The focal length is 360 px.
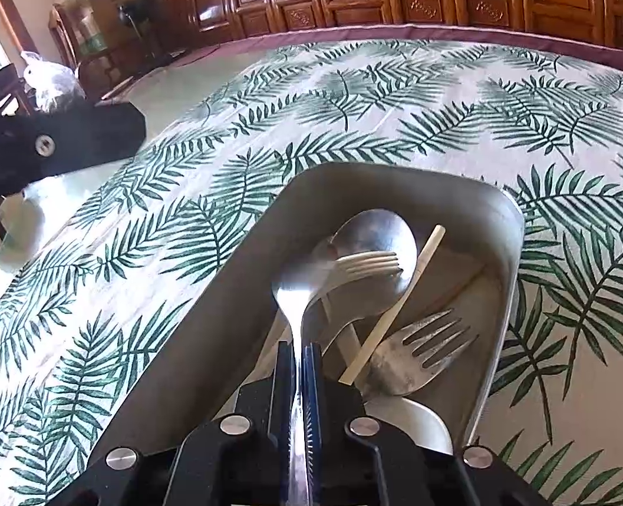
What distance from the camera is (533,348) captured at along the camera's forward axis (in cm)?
15.2

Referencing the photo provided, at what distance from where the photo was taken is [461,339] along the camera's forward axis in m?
0.159

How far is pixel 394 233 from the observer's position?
0.158m

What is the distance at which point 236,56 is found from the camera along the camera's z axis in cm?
67.0

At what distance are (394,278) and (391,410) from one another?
55mm

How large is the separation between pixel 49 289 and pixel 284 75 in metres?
0.420

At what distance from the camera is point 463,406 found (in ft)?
0.463

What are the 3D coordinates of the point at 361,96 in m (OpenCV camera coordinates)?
(0.057, -0.176, 0.378)

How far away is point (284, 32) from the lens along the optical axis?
4.143 ft

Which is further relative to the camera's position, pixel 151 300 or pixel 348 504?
pixel 151 300

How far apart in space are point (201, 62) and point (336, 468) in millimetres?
855

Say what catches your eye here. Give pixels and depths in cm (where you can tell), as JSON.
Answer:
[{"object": "metal spoon", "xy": [297, 332]}, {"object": "pale chopstick", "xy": [396, 307], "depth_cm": 15.3}, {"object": "grey tray", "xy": [204, 332], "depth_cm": 15.5}]

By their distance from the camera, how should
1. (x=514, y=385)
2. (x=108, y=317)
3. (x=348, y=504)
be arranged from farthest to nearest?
1. (x=108, y=317)
2. (x=514, y=385)
3. (x=348, y=504)

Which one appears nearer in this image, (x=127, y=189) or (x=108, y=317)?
(x=108, y=317)

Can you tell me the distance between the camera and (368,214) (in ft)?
0.547

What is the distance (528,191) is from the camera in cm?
22.2

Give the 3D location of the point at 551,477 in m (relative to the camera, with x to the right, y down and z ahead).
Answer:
(0.105, 0.095, 0.108)

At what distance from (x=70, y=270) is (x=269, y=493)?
31.9 cm
